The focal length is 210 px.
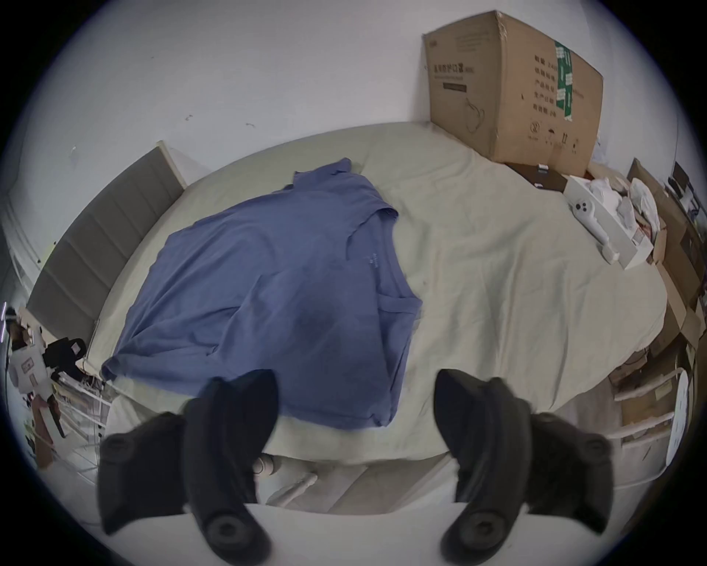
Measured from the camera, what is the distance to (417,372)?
0.193m

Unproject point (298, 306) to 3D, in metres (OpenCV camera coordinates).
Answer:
(-0.069, 0.029, 0.253)

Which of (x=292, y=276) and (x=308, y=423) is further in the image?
(x=292, y=276)

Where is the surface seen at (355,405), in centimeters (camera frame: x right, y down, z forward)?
(0.2, 11.6, 17.6)

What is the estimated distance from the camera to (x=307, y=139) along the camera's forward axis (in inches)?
32.59

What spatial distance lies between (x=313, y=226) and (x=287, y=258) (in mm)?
81

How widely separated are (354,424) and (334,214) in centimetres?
33.6

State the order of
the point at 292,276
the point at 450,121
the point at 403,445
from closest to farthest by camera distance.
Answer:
1. the point at 403,445
2. the point at 292,276
3. the point at 450,121

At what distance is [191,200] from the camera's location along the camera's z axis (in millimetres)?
695

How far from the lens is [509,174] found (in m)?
0.412

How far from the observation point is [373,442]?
0.532ft

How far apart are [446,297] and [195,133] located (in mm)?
1407

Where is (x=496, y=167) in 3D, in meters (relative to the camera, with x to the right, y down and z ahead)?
(0.398, -0.322, 0.436)

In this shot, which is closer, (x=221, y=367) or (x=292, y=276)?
(x=221, y=367)

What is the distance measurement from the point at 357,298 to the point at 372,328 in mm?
45

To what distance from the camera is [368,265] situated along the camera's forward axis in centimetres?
28.6

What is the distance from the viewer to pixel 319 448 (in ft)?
0.539

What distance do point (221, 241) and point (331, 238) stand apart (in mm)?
270

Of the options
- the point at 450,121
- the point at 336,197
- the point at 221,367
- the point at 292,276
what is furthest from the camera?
the point at 450,121

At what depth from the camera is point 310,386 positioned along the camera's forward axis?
19.1 centimetres

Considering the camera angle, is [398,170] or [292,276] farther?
[398,170]

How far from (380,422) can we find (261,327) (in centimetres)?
17.4

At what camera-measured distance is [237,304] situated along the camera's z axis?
0.283 metres
